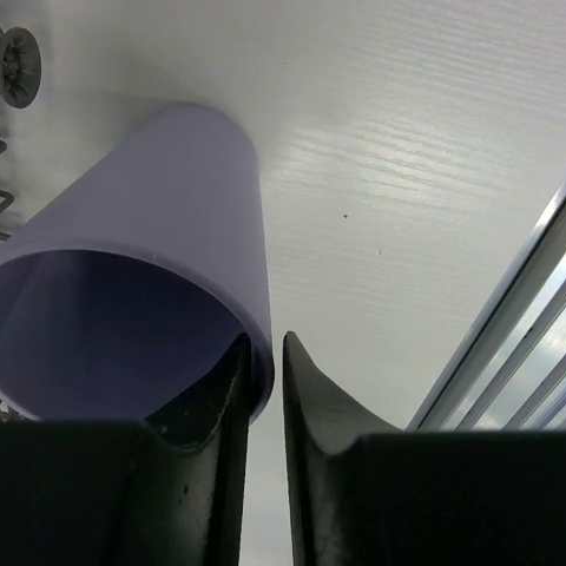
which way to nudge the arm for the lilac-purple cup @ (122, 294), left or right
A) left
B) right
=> A) left
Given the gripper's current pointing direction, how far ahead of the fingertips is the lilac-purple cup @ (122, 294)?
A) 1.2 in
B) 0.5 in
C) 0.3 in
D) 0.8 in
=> A) 1.2 in
